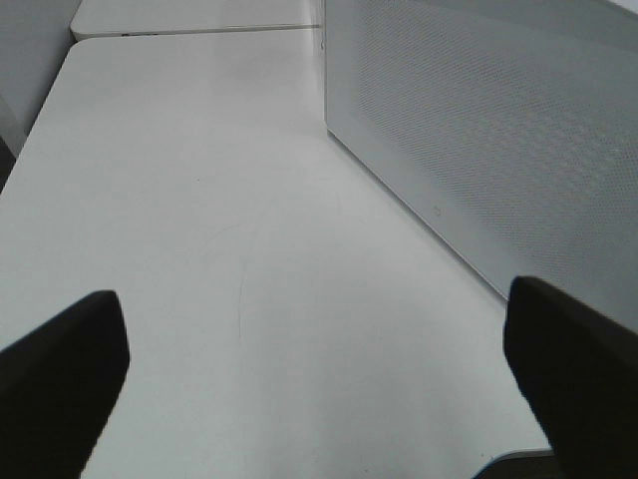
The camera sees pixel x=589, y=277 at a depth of 317 millimeters.
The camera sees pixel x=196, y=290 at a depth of 427 millimeters.
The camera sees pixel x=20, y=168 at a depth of 530 millimeters.
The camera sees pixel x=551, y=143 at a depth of 298 millimeters.
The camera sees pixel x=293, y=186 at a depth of 504 millimeters.
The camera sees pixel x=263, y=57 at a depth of 657 millimeters.
